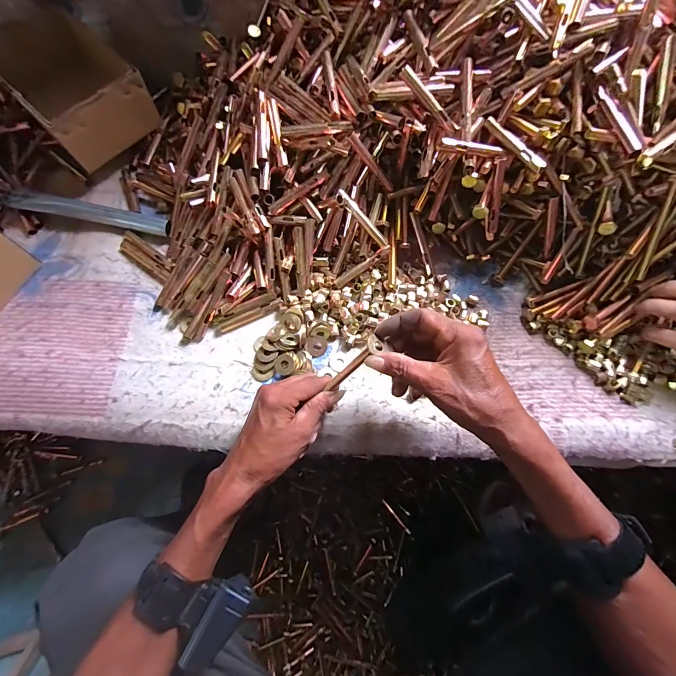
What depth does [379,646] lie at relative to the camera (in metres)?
0.67

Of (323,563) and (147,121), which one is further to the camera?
(323,563)

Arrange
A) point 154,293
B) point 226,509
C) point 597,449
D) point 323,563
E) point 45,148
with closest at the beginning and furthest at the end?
point 226,509 → point 597,449 → point 154,293 → point 45,148 → point 323,563

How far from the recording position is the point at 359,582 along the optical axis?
71.5cm

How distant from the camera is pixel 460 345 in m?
0.28

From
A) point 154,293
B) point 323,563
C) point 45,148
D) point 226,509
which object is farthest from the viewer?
point 323,563

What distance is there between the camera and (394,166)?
0.43m

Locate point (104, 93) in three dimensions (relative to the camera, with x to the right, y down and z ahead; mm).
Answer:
(-288, -301, 424)

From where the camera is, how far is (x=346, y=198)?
409mm

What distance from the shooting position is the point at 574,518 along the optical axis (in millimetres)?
251

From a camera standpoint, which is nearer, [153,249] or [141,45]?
[153,249]

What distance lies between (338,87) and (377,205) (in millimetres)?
137

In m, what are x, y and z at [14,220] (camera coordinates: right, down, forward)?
(-0.444, -0.161, 0.473)

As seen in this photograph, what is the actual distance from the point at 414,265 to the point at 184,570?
411 millimetres

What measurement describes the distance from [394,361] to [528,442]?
0.12 metres

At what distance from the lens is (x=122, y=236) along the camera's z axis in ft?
1.52

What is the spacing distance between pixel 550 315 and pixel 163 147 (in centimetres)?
56.2

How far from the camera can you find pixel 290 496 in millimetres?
727

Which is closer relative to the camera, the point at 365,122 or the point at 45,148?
the point at 365,122

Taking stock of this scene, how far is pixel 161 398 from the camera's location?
1.298 feet

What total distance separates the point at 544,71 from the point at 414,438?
1.347ft

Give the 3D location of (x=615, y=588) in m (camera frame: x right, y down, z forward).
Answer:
(0.193, 0.174, 0.239)

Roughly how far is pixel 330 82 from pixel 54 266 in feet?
1.36
